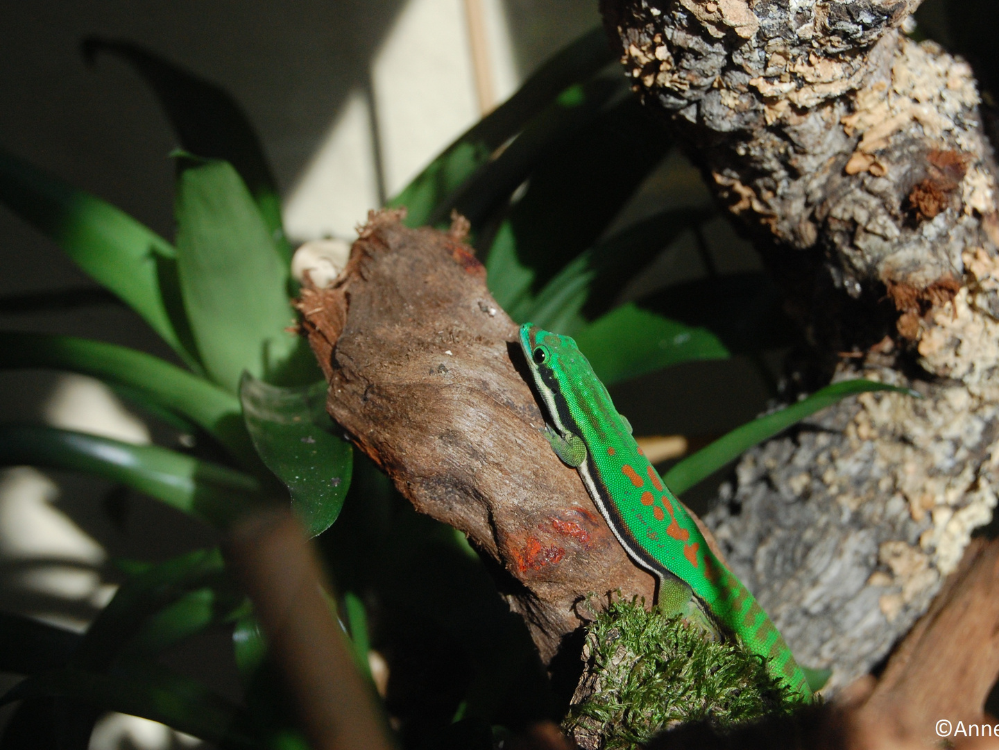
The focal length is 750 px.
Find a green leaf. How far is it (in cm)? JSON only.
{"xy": [764, 432], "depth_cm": 13.9}
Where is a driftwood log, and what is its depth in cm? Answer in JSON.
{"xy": [461, 421], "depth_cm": 11.6}
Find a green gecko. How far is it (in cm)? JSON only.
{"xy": [646, 505], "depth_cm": 13.0}
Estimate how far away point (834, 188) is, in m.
0.136
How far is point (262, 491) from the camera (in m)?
0.169
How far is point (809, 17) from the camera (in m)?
0.113
